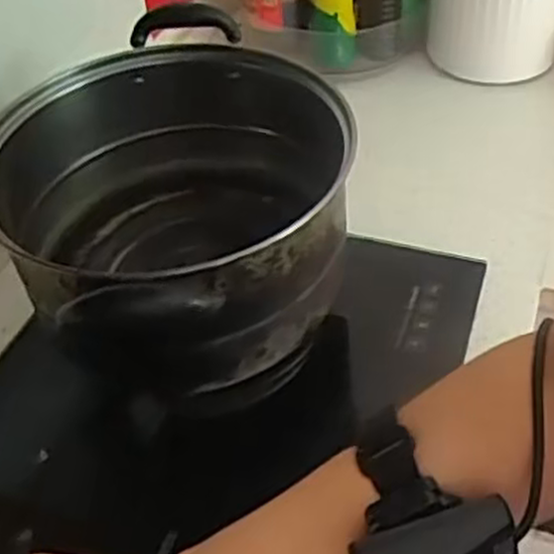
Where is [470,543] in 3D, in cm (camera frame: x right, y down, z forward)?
(8.1, 10.9, 32.0)

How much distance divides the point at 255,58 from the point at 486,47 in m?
0.506

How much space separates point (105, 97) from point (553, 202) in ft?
1.692

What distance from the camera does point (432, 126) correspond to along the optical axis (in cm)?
96.9

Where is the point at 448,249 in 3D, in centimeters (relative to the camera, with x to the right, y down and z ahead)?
(19.3, -3.1, 83.8)

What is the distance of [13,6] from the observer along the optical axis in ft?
2.960

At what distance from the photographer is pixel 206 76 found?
2.351 feet

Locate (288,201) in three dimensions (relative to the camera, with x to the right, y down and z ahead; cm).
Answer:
(1.4, -7.9, 78.2)

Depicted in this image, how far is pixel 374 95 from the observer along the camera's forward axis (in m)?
1.016

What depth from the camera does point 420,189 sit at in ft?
2.959

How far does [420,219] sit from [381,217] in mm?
46

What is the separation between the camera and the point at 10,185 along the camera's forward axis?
0.733 metres

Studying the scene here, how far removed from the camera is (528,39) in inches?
41.61

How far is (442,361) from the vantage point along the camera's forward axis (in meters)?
0.758

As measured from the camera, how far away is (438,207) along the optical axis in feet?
2.891

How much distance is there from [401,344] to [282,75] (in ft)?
0.941

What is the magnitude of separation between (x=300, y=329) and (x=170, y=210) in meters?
0.219

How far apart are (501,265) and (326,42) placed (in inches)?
15.89
